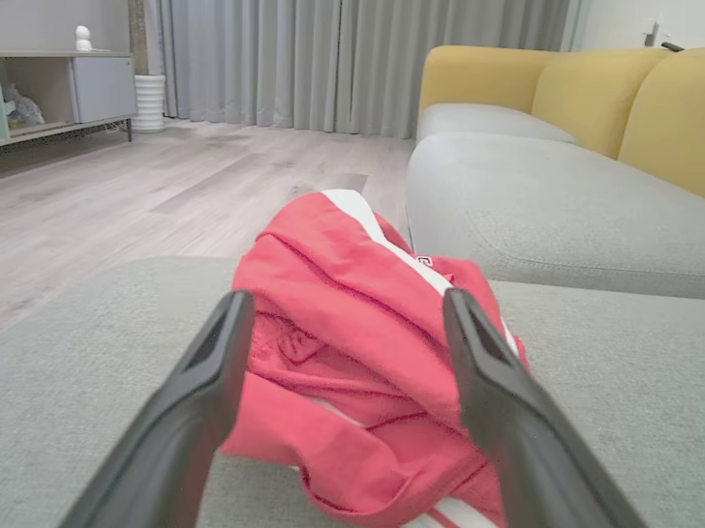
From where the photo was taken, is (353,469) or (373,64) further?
(373,64)

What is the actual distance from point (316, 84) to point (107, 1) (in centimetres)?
145.2

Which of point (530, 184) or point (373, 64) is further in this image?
point (373, 64)

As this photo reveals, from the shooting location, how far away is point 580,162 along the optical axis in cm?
111.0

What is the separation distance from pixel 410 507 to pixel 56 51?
2.561 metres

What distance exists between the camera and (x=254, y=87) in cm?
359.4

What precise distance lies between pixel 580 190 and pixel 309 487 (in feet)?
2.674

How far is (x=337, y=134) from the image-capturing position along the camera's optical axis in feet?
11.751

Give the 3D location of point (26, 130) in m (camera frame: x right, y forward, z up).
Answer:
(-1.444, 2.044, 0.596)

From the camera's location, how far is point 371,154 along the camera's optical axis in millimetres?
2918

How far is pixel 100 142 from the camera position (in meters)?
2.660

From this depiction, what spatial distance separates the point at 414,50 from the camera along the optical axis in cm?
340.1

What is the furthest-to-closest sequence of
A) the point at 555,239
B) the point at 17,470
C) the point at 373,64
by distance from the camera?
the point at 373,64, the point at 555,239, the point at 17,470

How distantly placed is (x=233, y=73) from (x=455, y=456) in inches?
150.58

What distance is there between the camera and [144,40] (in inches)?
115.65

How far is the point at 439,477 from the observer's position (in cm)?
18.1

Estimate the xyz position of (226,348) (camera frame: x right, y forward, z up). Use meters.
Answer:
(-0.023, 0.085, -0.015)

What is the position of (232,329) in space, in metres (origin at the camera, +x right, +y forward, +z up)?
(-0.023, 0.090, -0.013)

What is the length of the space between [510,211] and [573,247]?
0.444 ft

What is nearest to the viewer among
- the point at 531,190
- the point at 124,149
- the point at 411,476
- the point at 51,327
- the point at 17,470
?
the point at 411,476

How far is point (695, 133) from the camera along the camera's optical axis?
3.776 ft

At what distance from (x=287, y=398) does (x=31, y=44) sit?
2947 millimetres

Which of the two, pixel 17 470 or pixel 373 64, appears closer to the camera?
pixel 17 470
